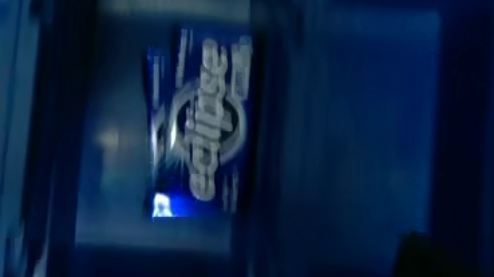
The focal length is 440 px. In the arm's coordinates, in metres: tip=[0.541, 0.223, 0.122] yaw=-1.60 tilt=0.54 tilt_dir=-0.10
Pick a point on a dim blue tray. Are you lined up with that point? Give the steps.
Dim blue tray: at (311, 54)
Going straight down, the gripper lands at: (188, 182)
Error right in the picture ≈ 0.040 m
Error up in the picture ≈ 0.048 m
Picture right, in the arm's axes = (cos(yaw), sin(yaw)) = (cos(-1.60), sin(-1.60)) = (-0.029, -1.000)
Picture up, in the arm's axes = (-sin(yaw), cos(yaw)) = (1.000, -0.029)
Move = error right × picture right + error up × picture up = 0.040 × (-0.029, -1.000) + 0.048 × (1.000, -0.029) = (0.047, -0.041) m
Target = tip + move = (0.541, 0.223) + (0.047, -0.041) = (0.588, 0.182) m
Distance to move = √(0.047² + (-0.041)²) = 0.062 m
Lined up (within 0.02 m)? 0.062 ≥ 0.02, so no
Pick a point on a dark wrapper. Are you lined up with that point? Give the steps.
Dark wrapper: at (200, 122)
Going straight down, the gripper lands at: (188, 182)
Error right in the picture ≈ 0.004 m
Error up in the picture ≈ 0.024 m
Picture right, in the arm's axes = (cos(yaw), sin(yaw)) = (cos(-1.60), sin(-1.60)) = (-0.029, -1.000)
Picture up, in the arm's axes = (-sin(yaw), cos(yaw)) = (1.000, -0.029)
Move = error right × picture right + error up × picture up = 0.004 × (-0.029, -1.000) + 0.024 × (1.000, -0.029) = (0.024, -0.005) m
Target = tip + move = (0.541, 0.223) + (0.024, -0.005) = (0.565, 0.218) m
Distance to move = √(0.024² + (-0.005)²) = 0.025 m
Lined up (within 0.02 m)? 0.025 ≥ 0.02, so no
